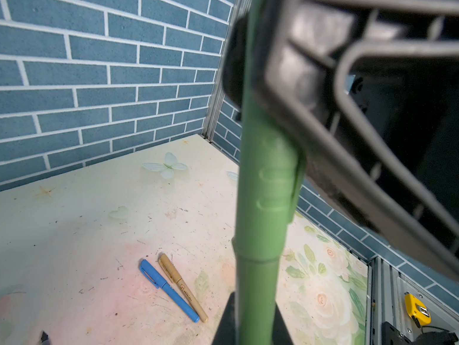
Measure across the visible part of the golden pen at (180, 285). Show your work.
Actual span ≈ 13.3 cm
Opposite edges: (160, 256), (206, 321)
Apparent span = √((206 - 160)² + (321 - 256)²) = 80 px
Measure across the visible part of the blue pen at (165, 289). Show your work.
Actual span ≈ 13.5 cm
Opposite edges: (140, 263), (197, 322)
Apparent span = √((197 - 140)² + (322 - 263)²) = 82 px
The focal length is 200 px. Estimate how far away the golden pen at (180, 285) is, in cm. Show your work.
Distance from the camera = focal length × actual span / apparent span = 200 × 13.3 / 80 = 33.2 cm
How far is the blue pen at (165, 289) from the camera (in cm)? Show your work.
Distance from the camera = focal length × actual span / apparent span = 200 × 13.5 / 82 = 32.9 cm
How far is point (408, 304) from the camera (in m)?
0.52
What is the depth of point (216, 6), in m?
0.50
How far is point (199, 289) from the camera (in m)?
0.37
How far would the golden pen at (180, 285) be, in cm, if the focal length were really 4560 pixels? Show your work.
Distance from the camera = focal length × actual span / apparent span = 4560 × 13.3 / 80 = 758.1 cm
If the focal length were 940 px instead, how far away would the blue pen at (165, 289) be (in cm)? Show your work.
Distance from the camera = focal length × actual span / apparent span = 940 × 13.5 / 82 = 154.8 cm
